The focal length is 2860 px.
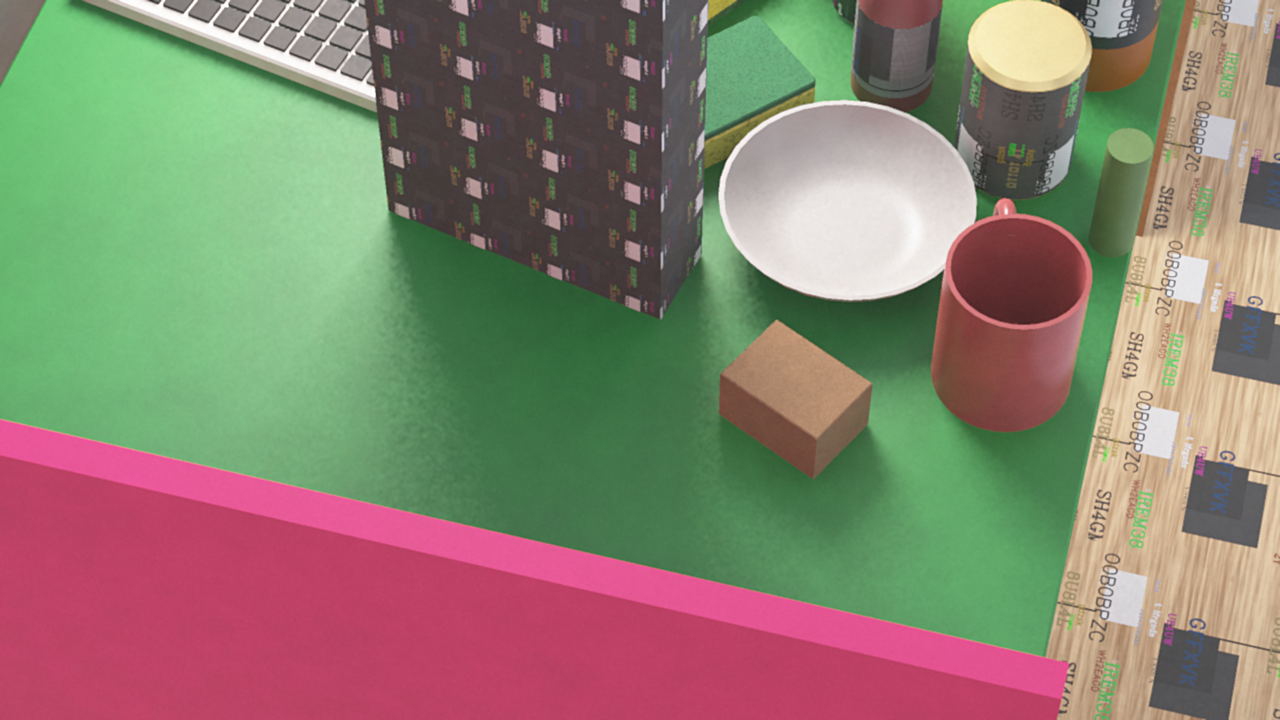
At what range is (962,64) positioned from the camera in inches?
73.07

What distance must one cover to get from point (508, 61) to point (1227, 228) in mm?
1222

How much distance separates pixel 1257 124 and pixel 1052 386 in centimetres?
115.7

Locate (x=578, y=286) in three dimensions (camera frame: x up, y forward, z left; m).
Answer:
(0.045, 1.747, 0.038)

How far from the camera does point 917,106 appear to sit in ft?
6.015

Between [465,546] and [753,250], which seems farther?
[753,250]

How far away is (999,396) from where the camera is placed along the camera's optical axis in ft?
5.435

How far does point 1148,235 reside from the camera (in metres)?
2.657

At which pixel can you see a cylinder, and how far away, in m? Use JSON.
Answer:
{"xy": [1120, 192], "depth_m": 1.712}

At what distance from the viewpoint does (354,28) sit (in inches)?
73.06

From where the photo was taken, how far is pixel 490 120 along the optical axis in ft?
5.449

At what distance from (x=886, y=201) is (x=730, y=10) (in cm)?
18.9

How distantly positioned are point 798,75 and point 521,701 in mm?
516

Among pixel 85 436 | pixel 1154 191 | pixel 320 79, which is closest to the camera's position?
pixel 85 436

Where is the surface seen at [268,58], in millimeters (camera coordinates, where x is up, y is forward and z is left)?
(194, 1842, 239)

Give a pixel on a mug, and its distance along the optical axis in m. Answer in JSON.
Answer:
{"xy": [1015, 290], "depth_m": 1.705}

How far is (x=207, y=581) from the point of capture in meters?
1.453

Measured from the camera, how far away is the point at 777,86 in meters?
1.800
